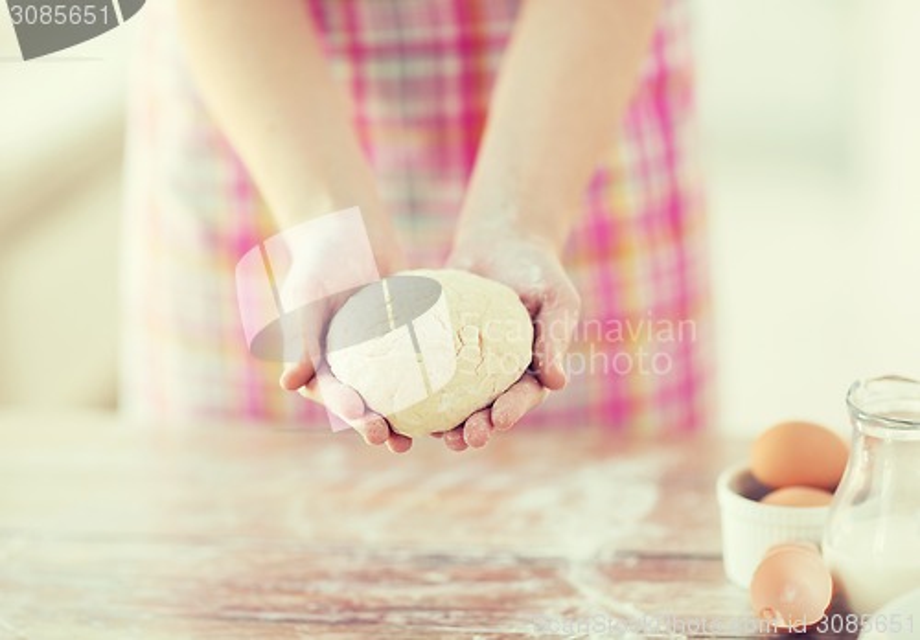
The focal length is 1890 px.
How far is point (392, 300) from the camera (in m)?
1.087
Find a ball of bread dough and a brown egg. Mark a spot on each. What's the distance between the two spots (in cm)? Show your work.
Ball of bread dough: at (429, 346), depth ≈ 109.6 cm
Brown egg: at (799, 457), depth ≈ 116.8 cm
Difference in the image plane ≈ 23.8 cm
Depth difference = 116.8 - 109.6 = 7.2 cm
Straight-line distance = √(difference in the image plane² + depth difference²) = √(23.8² + 7.2²) = 24.9 cm
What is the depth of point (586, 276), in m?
1.462
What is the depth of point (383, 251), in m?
1.158
